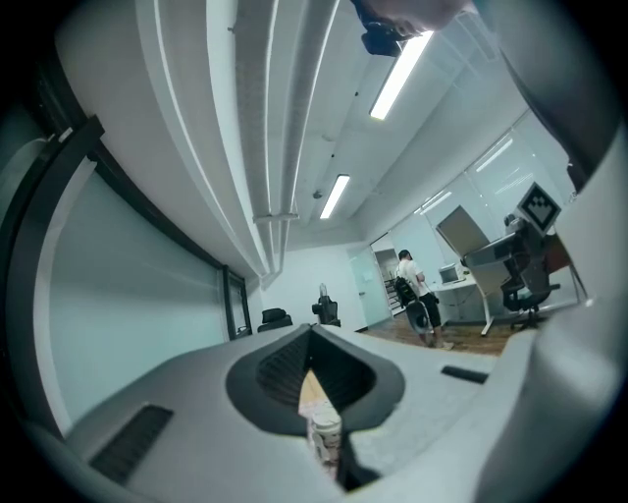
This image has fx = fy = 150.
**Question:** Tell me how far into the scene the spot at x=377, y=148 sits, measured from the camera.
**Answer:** 2.26m

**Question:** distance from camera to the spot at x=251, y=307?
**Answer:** 2.23m

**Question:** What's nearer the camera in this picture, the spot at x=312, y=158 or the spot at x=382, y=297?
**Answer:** the spot at x=312, y=158

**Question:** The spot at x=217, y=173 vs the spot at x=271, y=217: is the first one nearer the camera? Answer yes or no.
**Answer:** yes

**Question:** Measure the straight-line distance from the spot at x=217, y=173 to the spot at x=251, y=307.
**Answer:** 2.09m

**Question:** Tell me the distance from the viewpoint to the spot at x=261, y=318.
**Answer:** 2.21m

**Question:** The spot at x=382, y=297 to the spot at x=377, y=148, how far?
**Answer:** 3.53m

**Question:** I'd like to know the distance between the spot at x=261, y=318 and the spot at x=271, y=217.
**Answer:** 1.75m

